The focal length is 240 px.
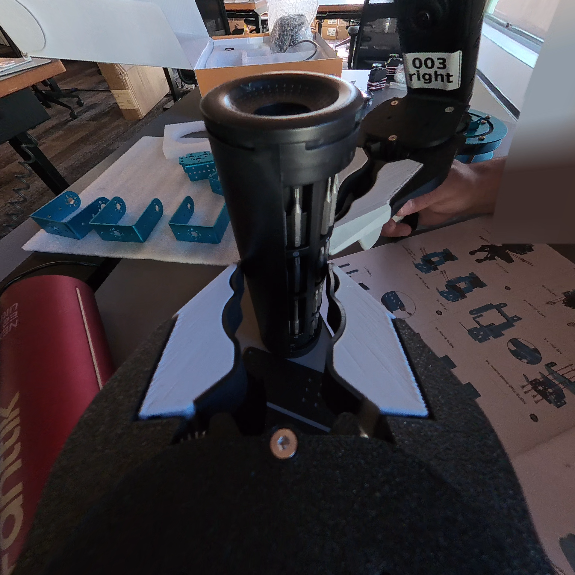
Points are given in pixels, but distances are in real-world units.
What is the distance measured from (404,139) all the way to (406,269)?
13.2 centimetres

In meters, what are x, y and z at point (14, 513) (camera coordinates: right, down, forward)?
(-0.126, 0.104, 0.111)

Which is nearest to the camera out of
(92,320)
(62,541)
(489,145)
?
(62,541)

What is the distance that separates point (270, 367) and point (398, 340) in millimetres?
142

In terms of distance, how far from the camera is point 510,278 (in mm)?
254

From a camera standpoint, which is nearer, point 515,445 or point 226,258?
point 515,445

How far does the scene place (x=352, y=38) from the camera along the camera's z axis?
76.02 inches

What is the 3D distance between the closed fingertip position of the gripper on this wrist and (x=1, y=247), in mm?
391

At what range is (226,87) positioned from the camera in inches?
3.40

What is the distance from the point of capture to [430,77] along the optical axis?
176 millimetres

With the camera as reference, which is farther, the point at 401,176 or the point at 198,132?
the point at 198,132

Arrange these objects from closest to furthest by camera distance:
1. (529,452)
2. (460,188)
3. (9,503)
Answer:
(9,503)
(529,452)
(460,188)

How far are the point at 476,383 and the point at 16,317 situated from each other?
0.35 metres

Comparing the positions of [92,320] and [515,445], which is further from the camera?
[92,320]

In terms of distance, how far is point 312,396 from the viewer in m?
0.19

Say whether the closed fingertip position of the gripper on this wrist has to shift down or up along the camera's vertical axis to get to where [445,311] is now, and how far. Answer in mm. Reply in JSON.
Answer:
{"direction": "down", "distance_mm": 37}

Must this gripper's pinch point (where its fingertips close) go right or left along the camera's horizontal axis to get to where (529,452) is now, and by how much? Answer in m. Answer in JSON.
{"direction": "right", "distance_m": 0.162}

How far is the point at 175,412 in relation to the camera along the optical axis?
61 mm

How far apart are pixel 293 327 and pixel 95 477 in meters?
0.12

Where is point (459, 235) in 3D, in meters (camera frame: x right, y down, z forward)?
(0.210, -0.064, 0.295)

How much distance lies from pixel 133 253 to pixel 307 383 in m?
0.25

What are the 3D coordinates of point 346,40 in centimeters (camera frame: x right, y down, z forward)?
(98.9, -416.7, 407.6)

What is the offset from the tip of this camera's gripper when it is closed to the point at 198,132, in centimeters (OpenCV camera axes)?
(-17.9, -29.6, 33.2)

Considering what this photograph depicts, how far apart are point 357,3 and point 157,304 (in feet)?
8.66

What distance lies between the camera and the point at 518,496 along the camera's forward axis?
0.05 m

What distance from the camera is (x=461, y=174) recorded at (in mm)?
236

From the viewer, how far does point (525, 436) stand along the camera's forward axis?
0.17m
